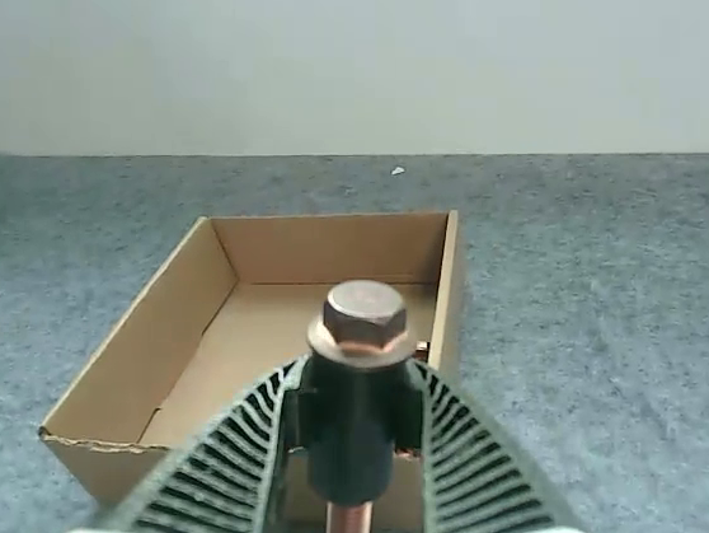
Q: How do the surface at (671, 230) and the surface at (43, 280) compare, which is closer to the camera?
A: surface at (671, 230)
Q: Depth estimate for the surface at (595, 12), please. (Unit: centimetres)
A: 37.1
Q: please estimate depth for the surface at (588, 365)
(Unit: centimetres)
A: 26.5
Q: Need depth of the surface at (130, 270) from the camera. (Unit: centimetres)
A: 41.3
